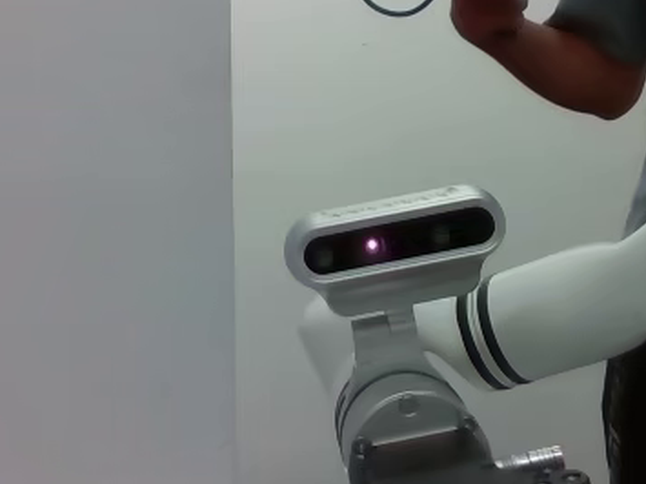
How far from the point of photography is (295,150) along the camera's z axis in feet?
9.01

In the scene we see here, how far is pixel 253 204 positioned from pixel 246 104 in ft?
0.82

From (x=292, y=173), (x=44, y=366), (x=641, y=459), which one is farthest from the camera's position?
(x=292, y=173)

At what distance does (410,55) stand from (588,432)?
3.505ft

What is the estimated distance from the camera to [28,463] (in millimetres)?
847

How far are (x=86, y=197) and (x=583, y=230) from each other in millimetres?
2126

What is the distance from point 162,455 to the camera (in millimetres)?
866

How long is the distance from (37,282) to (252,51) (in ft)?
6.34

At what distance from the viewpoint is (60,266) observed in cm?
85.6

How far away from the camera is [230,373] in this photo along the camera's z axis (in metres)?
0.89

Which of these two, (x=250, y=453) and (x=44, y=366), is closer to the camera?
(x=44, y=366)

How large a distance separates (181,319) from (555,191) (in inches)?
81.31

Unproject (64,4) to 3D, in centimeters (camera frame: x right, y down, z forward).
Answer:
(-20.3, -18.7, 86.3)

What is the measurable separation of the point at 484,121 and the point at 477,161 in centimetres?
10.3

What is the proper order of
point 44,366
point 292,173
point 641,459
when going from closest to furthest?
point 44,366, point 641,459, point 292,173

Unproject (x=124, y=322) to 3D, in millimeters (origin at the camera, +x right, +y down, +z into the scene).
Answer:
(-154, 63, 864)

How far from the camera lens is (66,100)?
86.1 cm

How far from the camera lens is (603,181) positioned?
281.2 cm

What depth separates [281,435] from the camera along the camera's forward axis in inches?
110.32

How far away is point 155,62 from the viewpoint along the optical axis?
2.873 feet

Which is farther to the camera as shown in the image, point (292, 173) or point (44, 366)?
point (292, 173)

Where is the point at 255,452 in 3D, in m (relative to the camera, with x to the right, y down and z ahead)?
(-0.168, 0.523, 2.796)

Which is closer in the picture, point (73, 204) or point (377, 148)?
point (73, 204)
